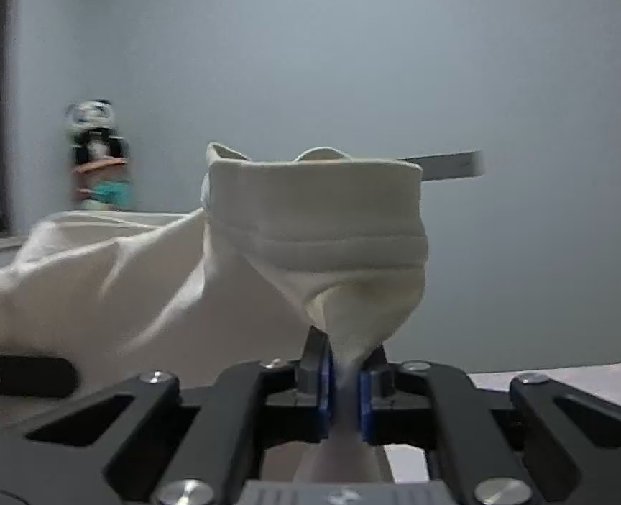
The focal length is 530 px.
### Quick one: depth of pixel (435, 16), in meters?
~2.04m.

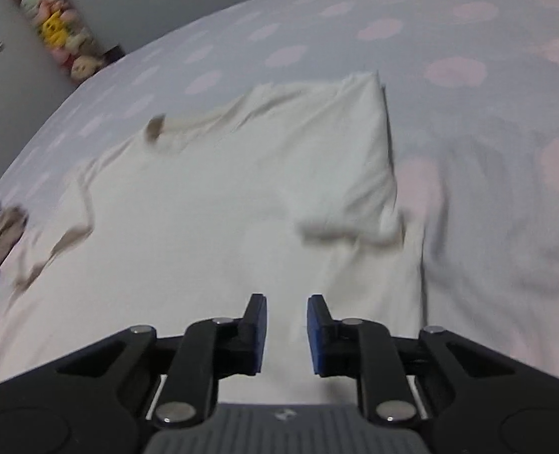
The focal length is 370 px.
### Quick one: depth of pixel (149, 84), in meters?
~0.78m.

